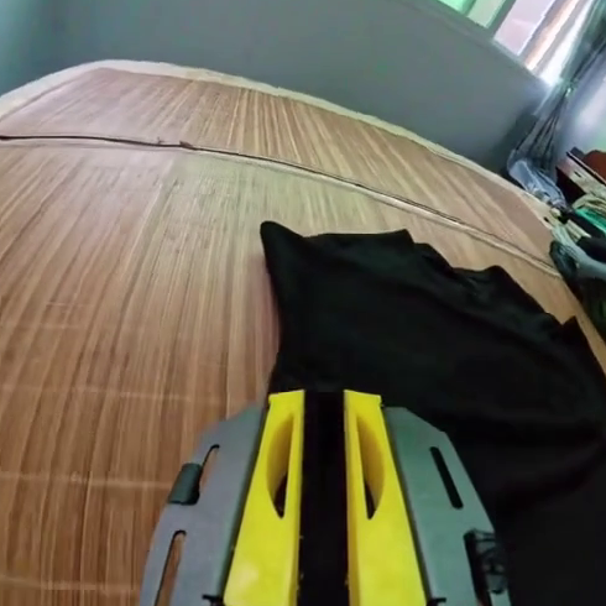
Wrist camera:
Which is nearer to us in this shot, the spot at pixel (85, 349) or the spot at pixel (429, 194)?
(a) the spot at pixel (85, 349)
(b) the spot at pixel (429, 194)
(a)
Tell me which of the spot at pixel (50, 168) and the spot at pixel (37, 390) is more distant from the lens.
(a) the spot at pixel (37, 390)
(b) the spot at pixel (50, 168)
(b)
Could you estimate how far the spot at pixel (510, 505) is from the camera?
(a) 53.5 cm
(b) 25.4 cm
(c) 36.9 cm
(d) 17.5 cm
(b)
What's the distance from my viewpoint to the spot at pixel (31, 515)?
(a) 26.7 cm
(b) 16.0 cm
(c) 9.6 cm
(b)
